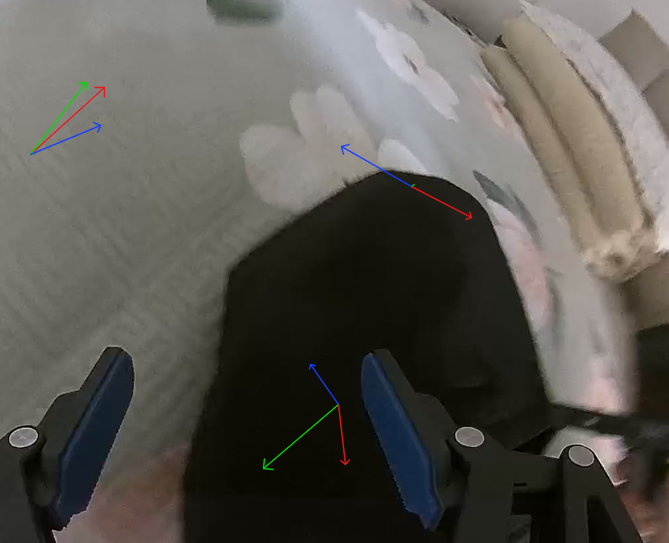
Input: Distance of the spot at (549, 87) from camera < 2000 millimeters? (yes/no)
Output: Yes.
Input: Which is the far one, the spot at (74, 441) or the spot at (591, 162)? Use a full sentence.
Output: Comparing the spot at (591, 162) and the spot at (74, 441), the more distant object is the spot at (591, 162).
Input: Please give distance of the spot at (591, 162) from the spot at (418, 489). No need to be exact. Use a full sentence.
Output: The distance separating the spot at (591, 162) and the spot at (418, 489) is roughly 887 millimeters.
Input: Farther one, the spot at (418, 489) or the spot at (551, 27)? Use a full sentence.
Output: Out of the spot at (418, 489) and the spot at (551, 27), the one further from the camera is the spot at (551, 27).
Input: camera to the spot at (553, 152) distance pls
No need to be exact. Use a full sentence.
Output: In camera coordinates, the spot at (553, 152) has a depth of 791 millimeters.
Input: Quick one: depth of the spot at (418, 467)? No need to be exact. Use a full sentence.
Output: The z-distance from the camera to the spot at (418, 467) is 78 millimeters.
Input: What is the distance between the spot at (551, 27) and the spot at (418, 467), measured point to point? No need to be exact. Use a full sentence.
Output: Measured point to point, the spot at (551, 27) and the spot at (418, 467) are 1107 millimeters apart.
